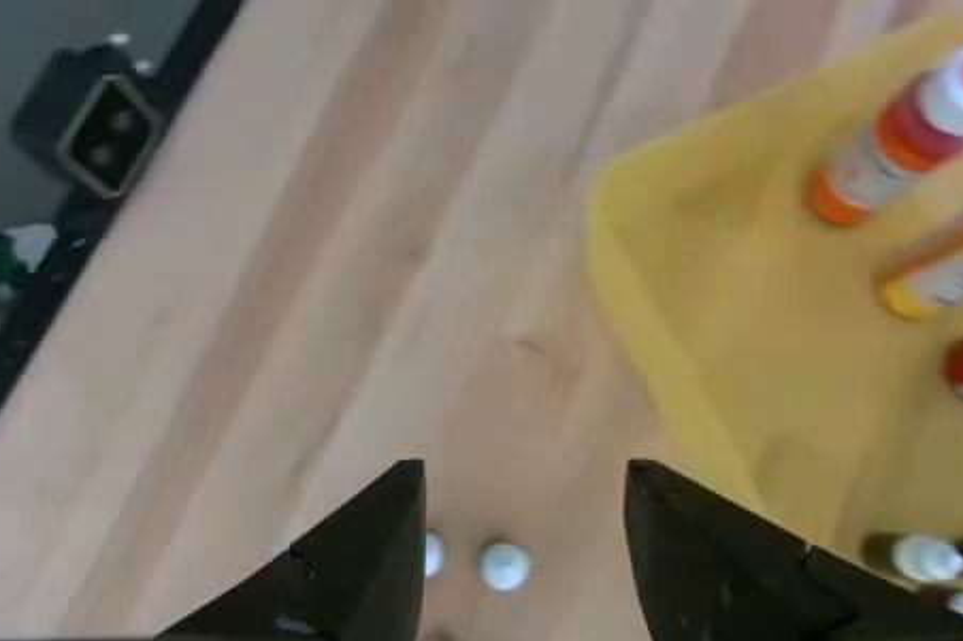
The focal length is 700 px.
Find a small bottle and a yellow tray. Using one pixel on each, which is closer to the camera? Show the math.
Small bottle: at (957, 96), depth ≈ 24.7 cm
Yellow tray: at (821, 426), depth ≈ 31.6 cm
Depths: 24.7 < 31.6
Closer: small bottle
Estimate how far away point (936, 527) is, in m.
0.31
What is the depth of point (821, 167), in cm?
32.4
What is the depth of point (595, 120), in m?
0.34
